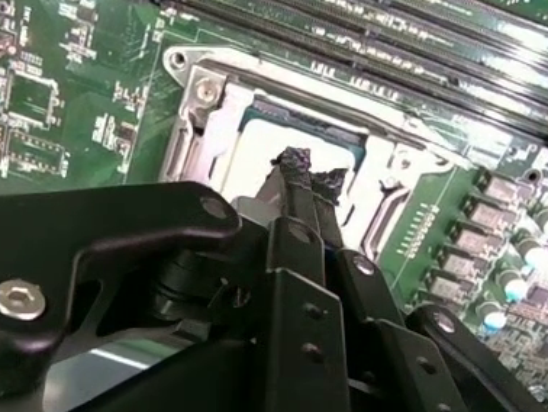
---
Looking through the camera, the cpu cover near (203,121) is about 19.5 centimeters away.
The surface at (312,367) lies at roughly 7.8 centimeters from the camera.
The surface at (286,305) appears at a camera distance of 8.9 centimeters.
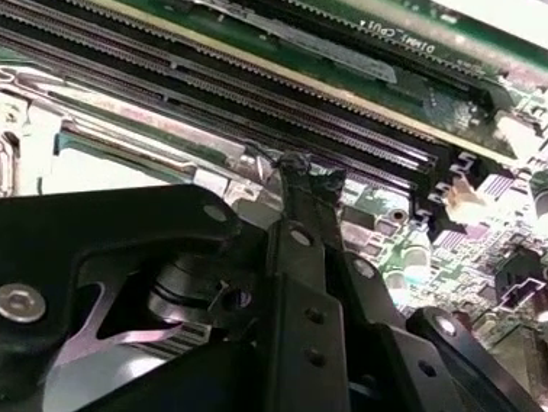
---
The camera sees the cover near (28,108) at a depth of 15.7 centimeters.
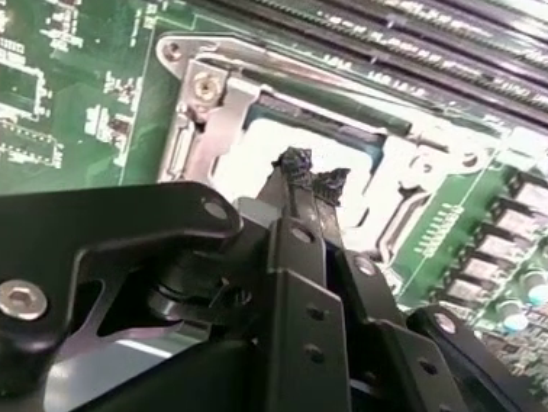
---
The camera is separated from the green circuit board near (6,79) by 17.7 centimeters.
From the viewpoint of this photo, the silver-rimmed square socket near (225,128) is 17.2 centimeters away.
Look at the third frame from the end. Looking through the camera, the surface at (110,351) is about 22.9 centimeters away.
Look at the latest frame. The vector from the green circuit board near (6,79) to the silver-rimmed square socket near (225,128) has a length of 7.1 centimeters.
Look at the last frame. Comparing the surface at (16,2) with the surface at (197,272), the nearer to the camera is the surface at (197,272).
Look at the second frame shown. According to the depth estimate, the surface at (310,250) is 11.9 centimeters from the camera.
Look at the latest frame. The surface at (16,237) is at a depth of 8.0 centimeters.
